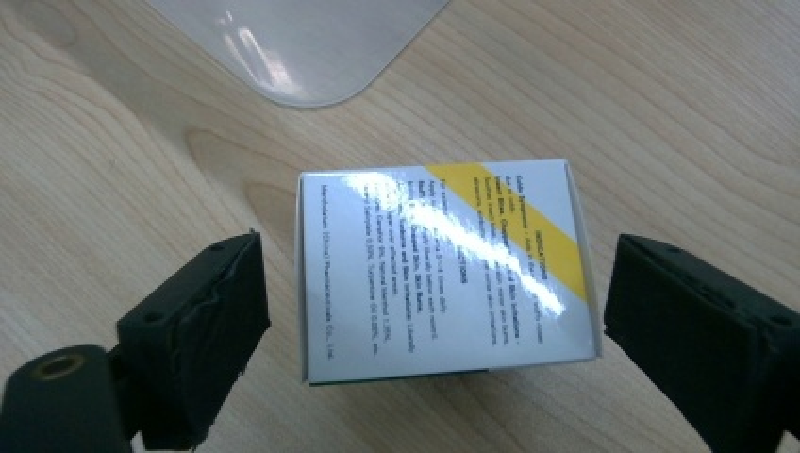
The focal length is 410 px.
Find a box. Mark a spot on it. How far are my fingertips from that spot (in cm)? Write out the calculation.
Where the fingertips would meet: at (431, 250), depth ≈ 11.2 cm
Box: at (446, 287), depth ≈ 8.4 cm
Forward = object depth - fingertip depth = 8.4 - 11.2 = -2.8 cm
Right of the fingertips ≈ 0.1 cm
Down from the fingertips ≈ 0.6 cm
Distance = √(forward² + right² + down²) = √((-2.8)² + 0.1² + 0.6²) = 2.9 cm
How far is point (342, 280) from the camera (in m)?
0.08
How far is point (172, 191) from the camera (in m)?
0.13
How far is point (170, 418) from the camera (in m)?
0.06
